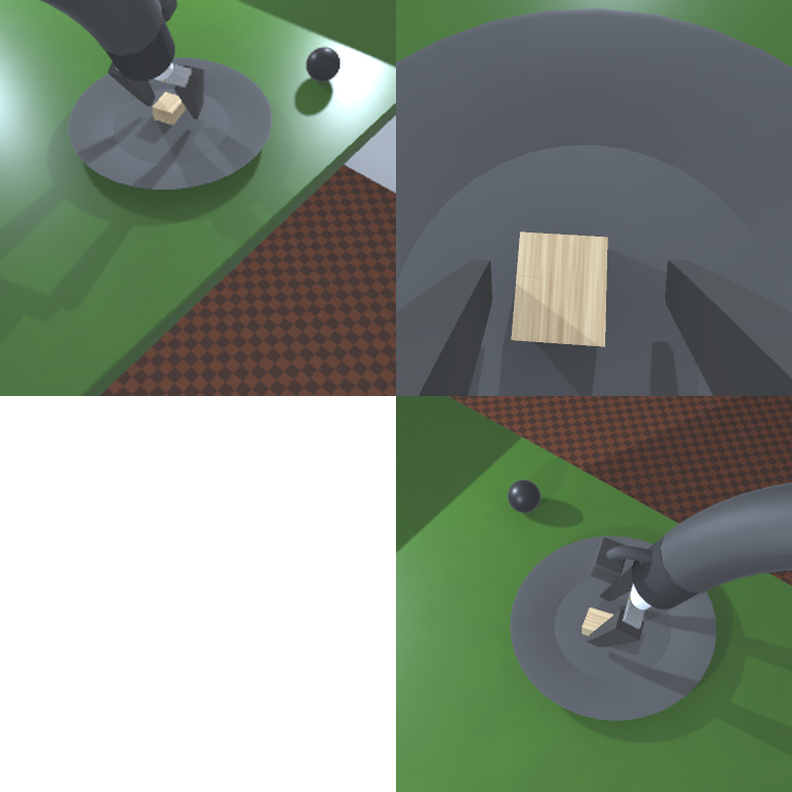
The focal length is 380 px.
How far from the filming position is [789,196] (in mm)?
160

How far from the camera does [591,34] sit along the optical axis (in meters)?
0.163

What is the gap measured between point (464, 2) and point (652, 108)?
4.25 inches

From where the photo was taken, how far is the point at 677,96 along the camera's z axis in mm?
165

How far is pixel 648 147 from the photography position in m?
0.165

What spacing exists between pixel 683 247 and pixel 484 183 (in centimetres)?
8.6

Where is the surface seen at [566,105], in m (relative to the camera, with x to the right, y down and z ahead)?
(-0.013, -0.040, 0.162)

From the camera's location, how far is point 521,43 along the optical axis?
160mm

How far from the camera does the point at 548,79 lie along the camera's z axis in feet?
0.529

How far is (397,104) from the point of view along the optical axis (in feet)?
0.485

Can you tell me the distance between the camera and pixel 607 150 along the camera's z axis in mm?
164

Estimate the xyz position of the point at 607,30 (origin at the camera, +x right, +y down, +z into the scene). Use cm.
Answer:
(0.5, -7.2, 16.4)

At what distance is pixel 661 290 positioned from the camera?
151 mm

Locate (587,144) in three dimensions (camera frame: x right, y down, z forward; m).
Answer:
(-0.003, -0.023, 0.164)
